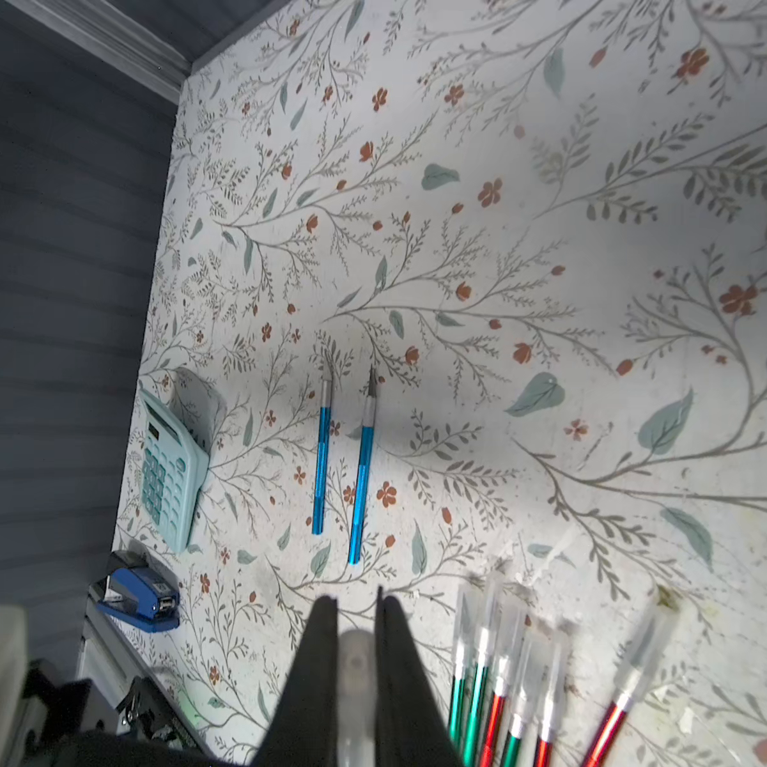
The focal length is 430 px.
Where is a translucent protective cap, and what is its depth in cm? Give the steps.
Pixel: (656, 627)
Edges: (620, 706), (672, 591)
Apparent size = √((672 - 620)² + (706 - 591)²) = 126 px
Real size ≈ 5.5 cm
Distance from the camera = focal length × real size / apparent size = 430 × 5.5 / 126 = 18.8 cm
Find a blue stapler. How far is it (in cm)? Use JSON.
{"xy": [140, 597], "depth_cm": 47.2}
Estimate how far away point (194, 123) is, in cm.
57.2
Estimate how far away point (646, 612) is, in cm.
19.9
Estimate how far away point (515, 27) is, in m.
0.28
